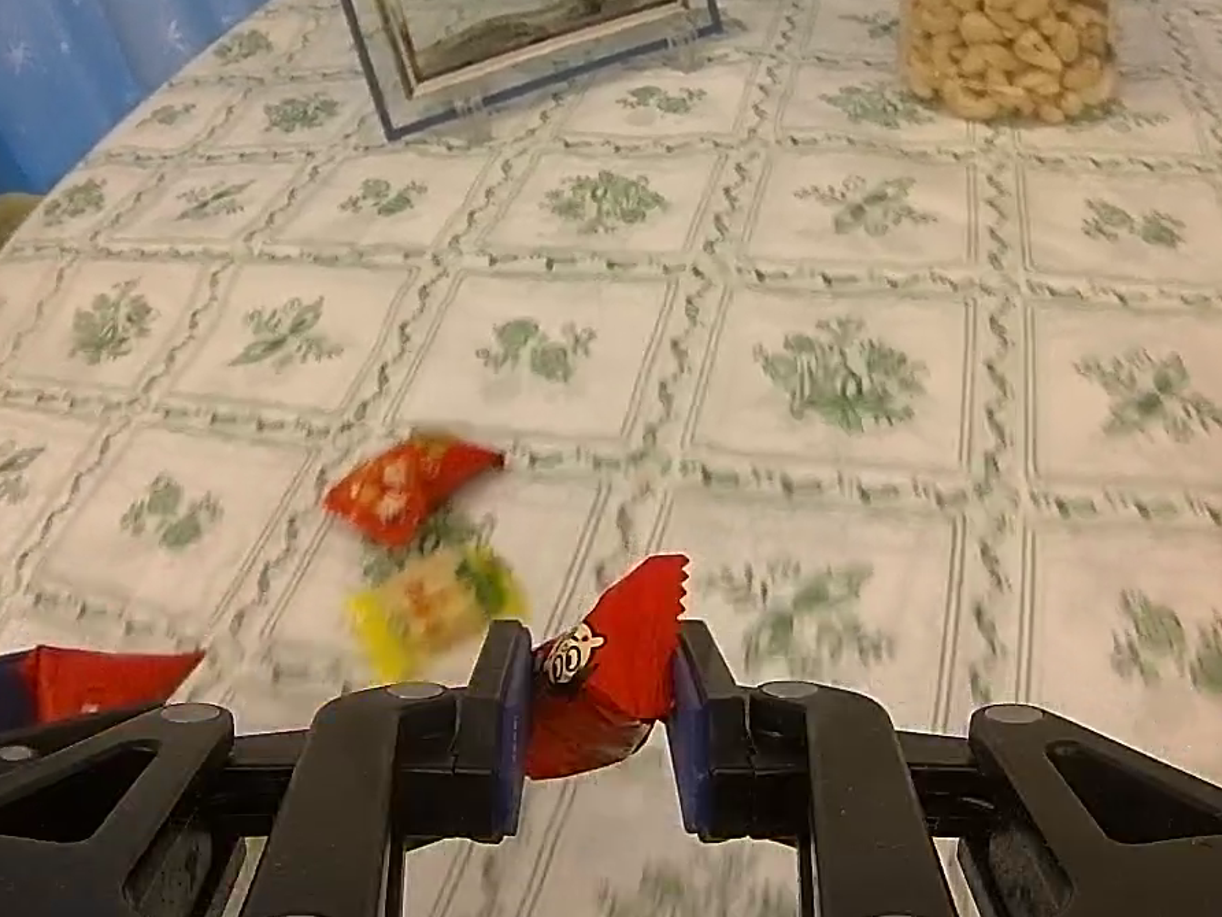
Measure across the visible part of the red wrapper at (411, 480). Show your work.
True span ~ 4.0 cm
Endpoints: (355, 526), (461, 439)
Apparent span = sqrt((461 - 355)**2 + (526 - 439)**2) = 137 px
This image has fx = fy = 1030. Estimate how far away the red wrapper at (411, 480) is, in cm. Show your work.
Distance = focal length * true span / apparent span = 1030 * 4.0 / 137 = 30.1 cm
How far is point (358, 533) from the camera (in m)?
0.299
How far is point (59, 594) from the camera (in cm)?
30.1
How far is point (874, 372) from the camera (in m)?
0.307
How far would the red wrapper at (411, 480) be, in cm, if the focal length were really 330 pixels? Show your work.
Distance = focal length * true span / apparent span = 330 * 4.0 / 137 = 9.6 cm
